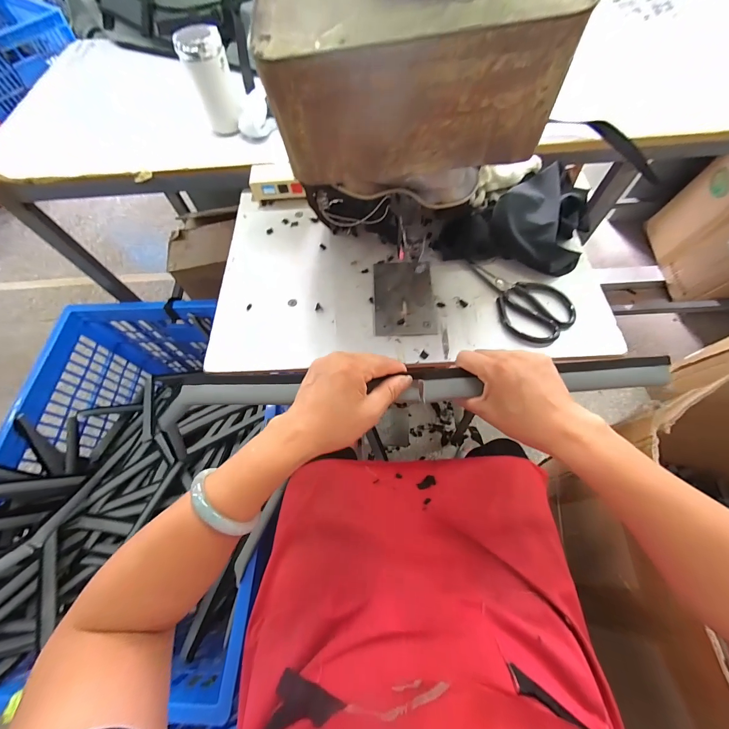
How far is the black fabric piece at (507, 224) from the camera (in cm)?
49.8
